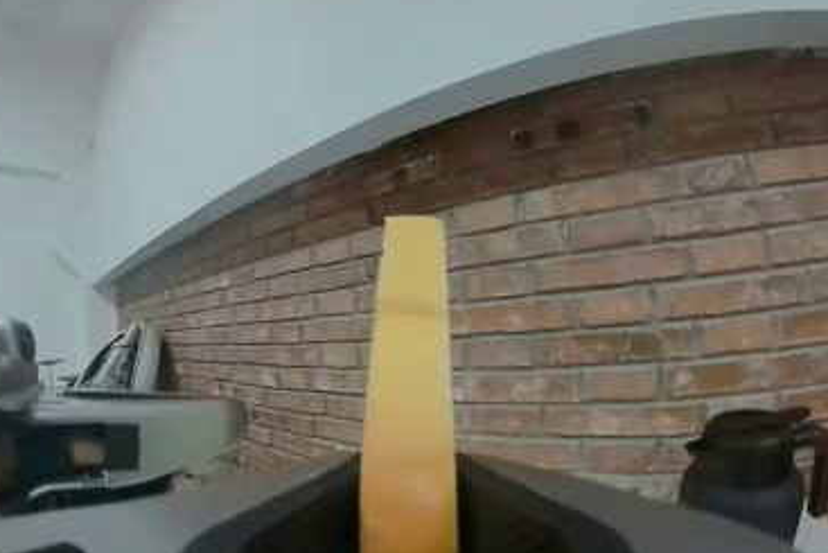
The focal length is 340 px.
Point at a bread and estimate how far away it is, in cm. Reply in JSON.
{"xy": [407, 459], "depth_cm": 8.5}
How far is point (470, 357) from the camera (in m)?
0.577
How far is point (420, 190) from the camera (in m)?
0.617
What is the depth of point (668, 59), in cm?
37.0
